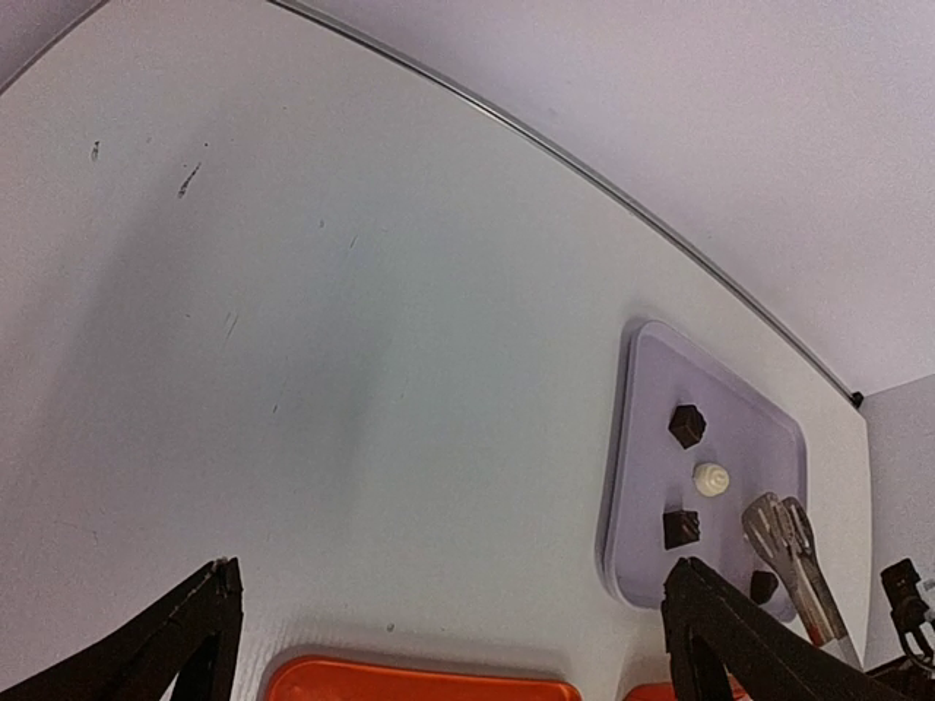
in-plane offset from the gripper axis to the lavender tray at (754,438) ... 0.293 meters to the right / 0.176 meters down
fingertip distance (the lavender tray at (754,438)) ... 0.440 meters
